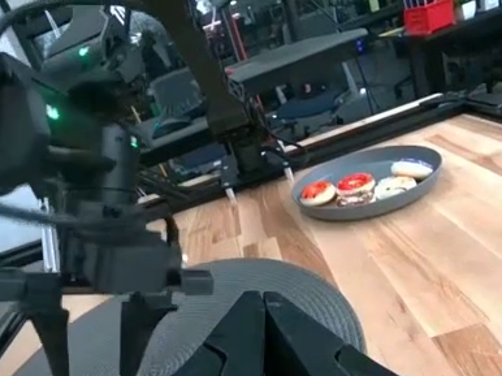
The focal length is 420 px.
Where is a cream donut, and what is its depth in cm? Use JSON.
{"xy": [317, 194], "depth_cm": 56.5}
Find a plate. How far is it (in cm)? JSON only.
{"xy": [369, 161], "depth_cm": 63.3}
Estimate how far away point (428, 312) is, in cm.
32.6
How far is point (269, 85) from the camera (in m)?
1.05
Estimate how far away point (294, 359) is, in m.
0.07
